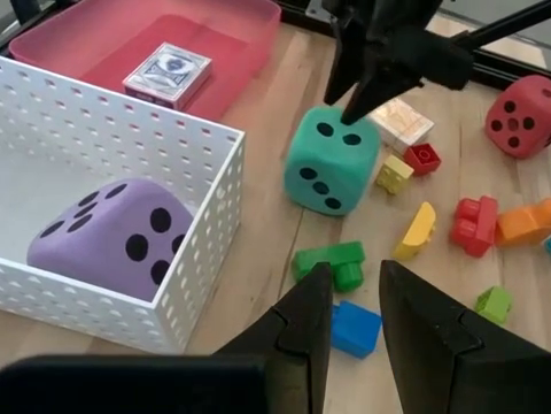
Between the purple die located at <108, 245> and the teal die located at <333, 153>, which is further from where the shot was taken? The teal die.
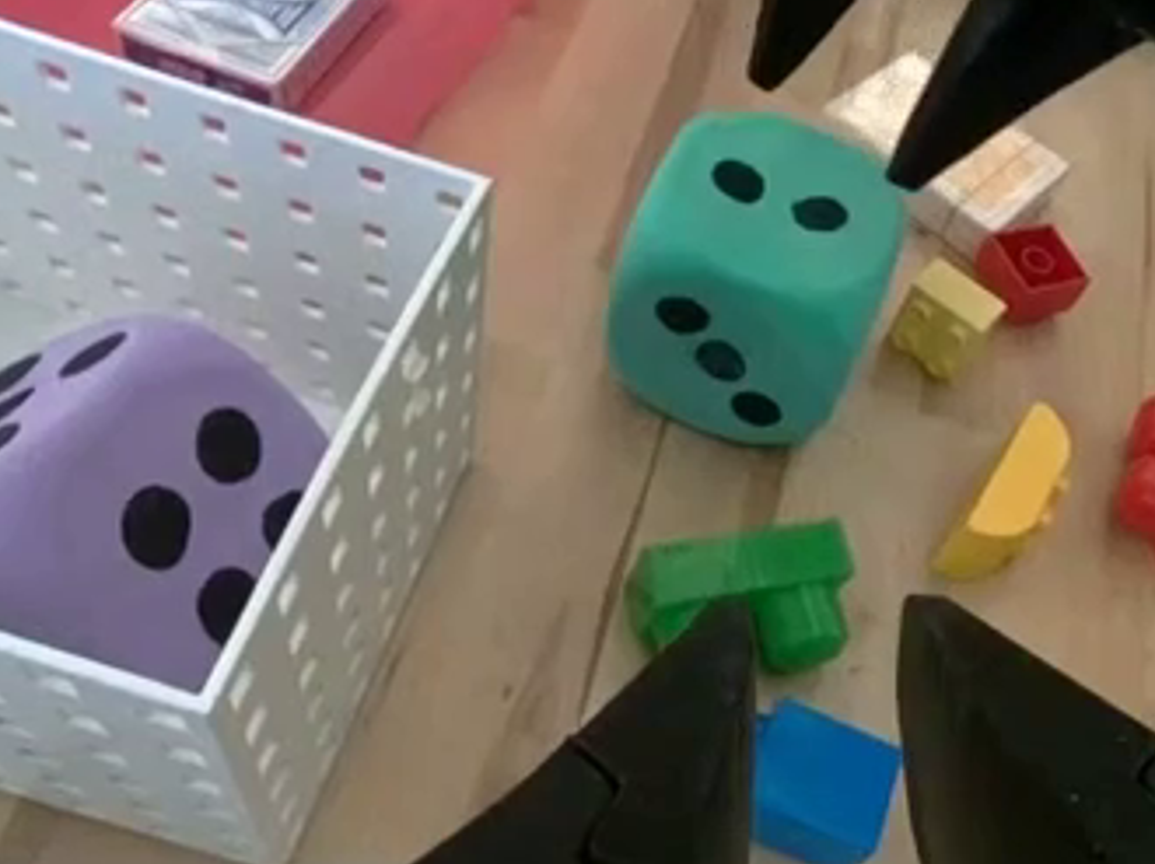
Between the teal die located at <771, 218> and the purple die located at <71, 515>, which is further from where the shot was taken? The teal die.
